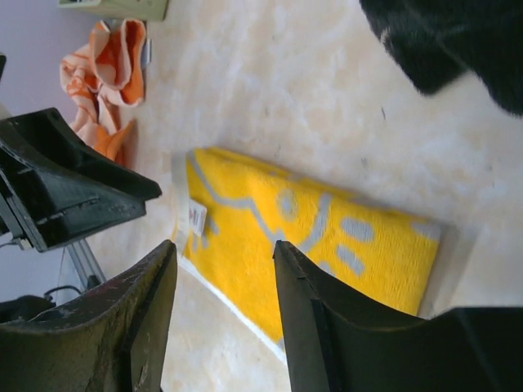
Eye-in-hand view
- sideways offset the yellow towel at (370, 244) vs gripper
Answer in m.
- Right: 0.076 metres
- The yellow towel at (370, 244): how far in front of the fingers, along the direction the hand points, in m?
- 0.023 metres
